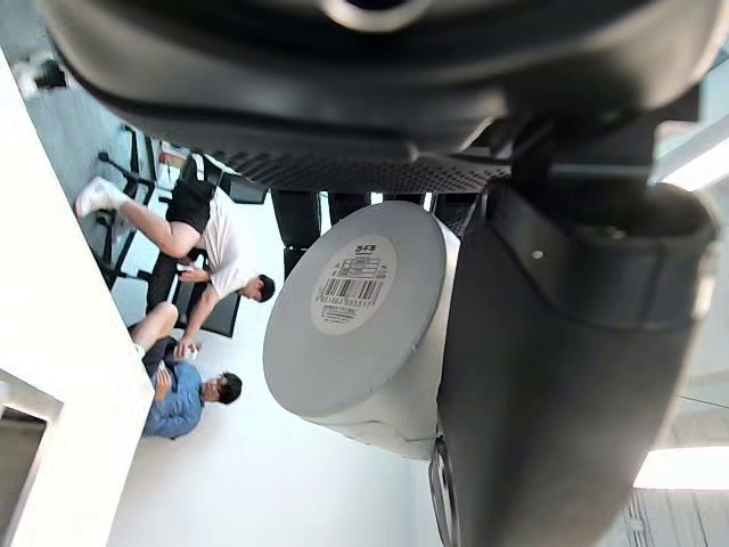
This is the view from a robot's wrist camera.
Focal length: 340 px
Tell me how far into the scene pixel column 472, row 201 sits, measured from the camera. 12.0 cm
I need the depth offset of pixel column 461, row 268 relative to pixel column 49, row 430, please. -31.4 cm
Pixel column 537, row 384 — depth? 4.9 cm
